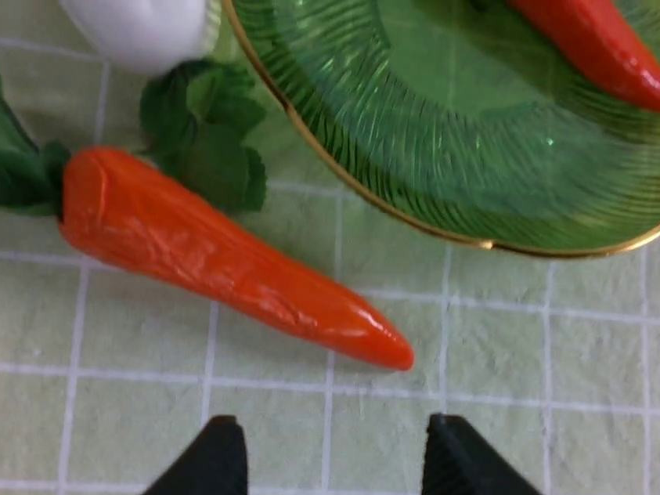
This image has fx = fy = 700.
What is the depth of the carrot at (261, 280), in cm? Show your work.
Physical span ≈ 14.2 cm
Opposite edges: (64, 182), (413, 356)
Apparent span = √((413 − 64)² + (356 − 182)²) = 390 px
Distance from the camera = focal length × physical span ÷ apparent span = 700 × 14.2 ÷ 390 = 25.5 cm
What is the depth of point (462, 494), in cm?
9.2
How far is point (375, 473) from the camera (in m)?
0.28
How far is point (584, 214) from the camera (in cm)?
30.3
